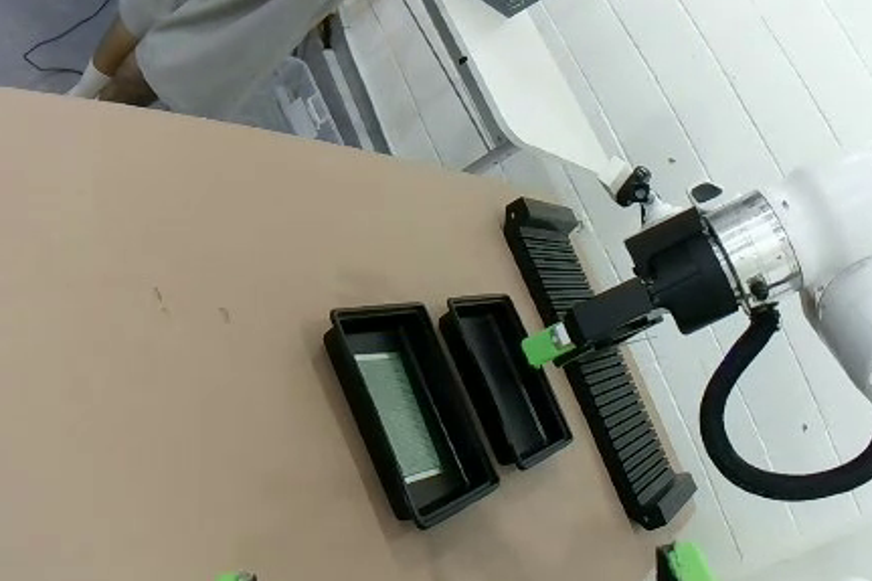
Question: Length of the shallow black rectangular plastic tray at (x=403, y=330) (longest side)?
1) 0.587 meters
2) 0.402 meters
3) 0.188 meters
4) 0.275 meters
Answer: 3

